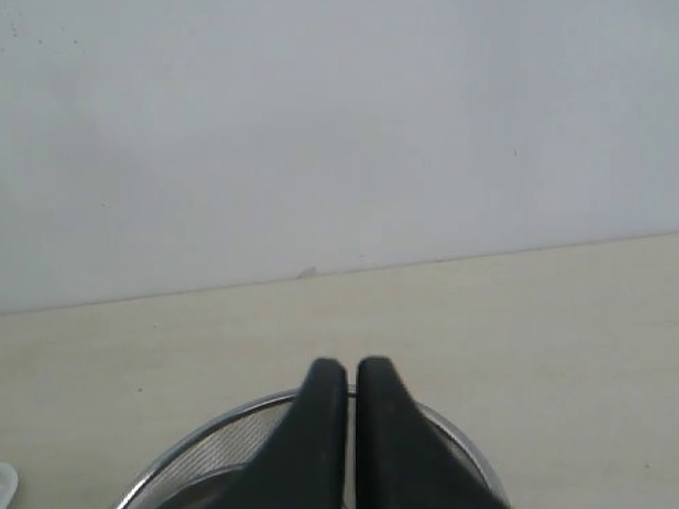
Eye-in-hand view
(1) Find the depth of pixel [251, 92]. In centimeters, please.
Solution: It's roughly 55.2 centimeters from the lens.
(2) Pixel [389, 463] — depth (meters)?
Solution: Pixel [389, 463] sits about 0.083 meters away.
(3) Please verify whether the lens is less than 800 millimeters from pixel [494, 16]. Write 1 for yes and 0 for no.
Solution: 1
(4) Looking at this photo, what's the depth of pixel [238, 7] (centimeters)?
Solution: The depth is 51.2 centimeters.
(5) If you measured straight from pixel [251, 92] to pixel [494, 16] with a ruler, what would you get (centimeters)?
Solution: Roughly 20.3 centimeters in a straight line.
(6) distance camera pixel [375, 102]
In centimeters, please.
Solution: About 54.4 centimeters from the camera.
